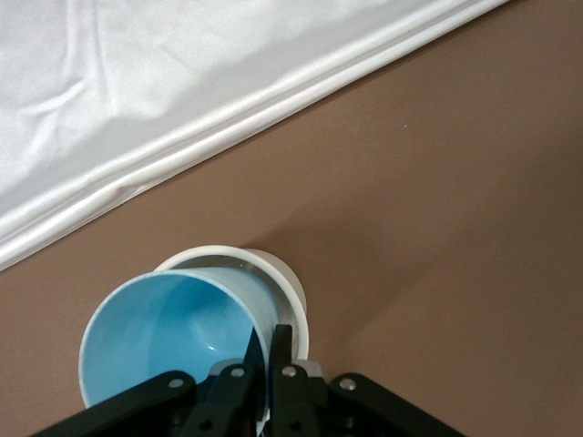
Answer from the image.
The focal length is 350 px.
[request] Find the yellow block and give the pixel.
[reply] Yellow block not found.
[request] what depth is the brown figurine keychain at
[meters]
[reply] Brown figurine keychain not found.
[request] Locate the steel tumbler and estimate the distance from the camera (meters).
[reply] Not found.
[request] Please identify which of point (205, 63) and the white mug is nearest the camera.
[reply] The white mug.
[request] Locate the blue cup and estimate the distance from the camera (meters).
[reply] (173, 336), 0.191 m
